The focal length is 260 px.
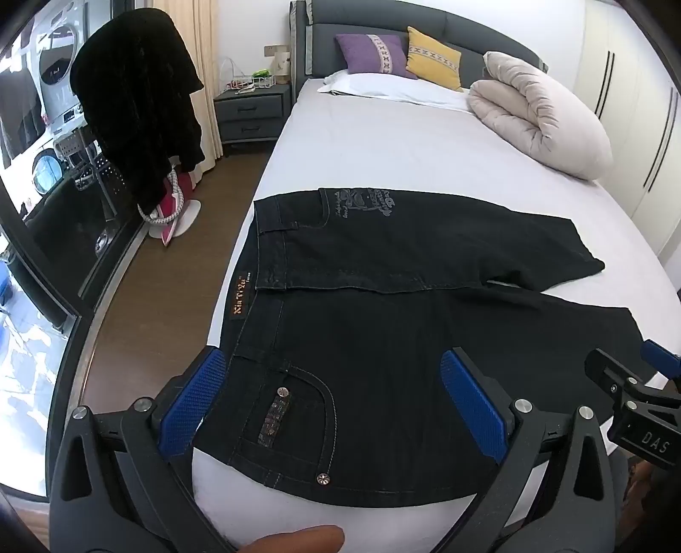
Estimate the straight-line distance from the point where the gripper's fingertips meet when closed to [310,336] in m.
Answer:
0.19

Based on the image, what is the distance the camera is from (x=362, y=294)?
13.65 inches

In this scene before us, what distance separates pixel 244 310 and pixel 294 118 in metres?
0.79

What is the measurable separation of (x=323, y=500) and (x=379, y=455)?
2.98 inches

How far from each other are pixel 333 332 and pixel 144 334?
945mm

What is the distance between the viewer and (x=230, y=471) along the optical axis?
0.21 m

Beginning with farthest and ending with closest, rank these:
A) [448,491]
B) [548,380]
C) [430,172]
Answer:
[430,172] > [548,380] > [448,491]

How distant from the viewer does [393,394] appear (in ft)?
0.90

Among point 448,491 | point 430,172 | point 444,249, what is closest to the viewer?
point 448,491

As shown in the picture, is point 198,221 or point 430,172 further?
point 198,221

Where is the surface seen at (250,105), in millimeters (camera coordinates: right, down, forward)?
(-548, -1113, 1387)

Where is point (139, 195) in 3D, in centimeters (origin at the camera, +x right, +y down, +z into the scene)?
(-86.6, -37.0, 90.0)

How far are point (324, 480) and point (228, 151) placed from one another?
77.79 inches

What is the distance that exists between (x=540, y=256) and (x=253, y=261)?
0.56 m

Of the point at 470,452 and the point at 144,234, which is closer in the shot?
the point at 470,452

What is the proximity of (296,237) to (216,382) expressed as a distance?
0.32 metres

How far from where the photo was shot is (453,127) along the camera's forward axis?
93.9cm

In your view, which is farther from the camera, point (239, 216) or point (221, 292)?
point (239, 216)

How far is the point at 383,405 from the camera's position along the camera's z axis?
267 mm

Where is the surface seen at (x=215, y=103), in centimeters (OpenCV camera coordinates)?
(-80.0, -116.0, 134.9)

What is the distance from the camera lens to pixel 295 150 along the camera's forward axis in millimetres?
641

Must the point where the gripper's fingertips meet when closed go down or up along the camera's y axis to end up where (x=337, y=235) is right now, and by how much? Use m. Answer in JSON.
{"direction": "up", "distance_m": 0.104}

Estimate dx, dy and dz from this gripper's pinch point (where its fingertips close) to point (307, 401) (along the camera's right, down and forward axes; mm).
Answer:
(-30, 96, 134)

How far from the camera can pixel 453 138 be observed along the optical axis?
840mm

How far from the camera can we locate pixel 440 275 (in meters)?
0.37

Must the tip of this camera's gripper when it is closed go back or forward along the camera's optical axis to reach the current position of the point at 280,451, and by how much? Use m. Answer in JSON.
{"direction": "forward", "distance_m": 0.097}

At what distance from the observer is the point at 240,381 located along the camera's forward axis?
0.884ft
